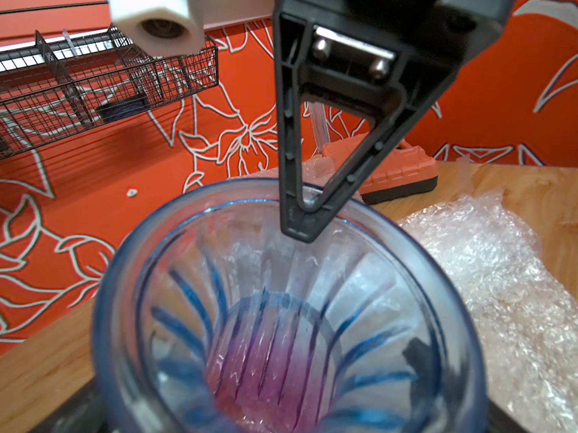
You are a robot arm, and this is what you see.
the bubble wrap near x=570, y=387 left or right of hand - Right
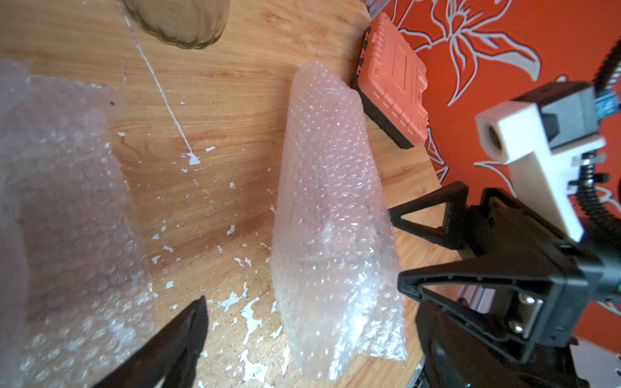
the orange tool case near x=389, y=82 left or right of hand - Right
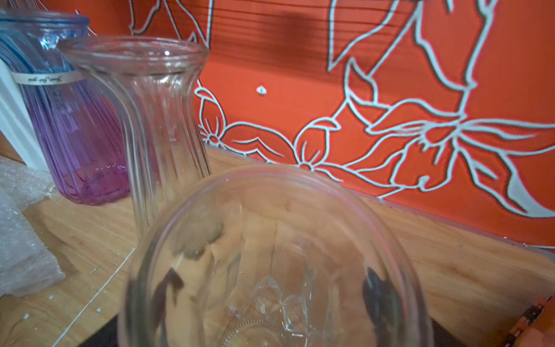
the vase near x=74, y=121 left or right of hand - Left
